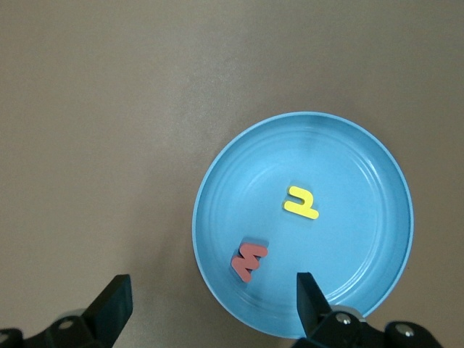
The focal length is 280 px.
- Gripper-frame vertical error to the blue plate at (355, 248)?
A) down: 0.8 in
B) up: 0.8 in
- A) down: 0.8 in
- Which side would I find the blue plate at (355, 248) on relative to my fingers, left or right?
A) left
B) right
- B) right
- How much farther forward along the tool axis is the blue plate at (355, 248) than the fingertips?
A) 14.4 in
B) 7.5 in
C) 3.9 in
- C) 3.9 in
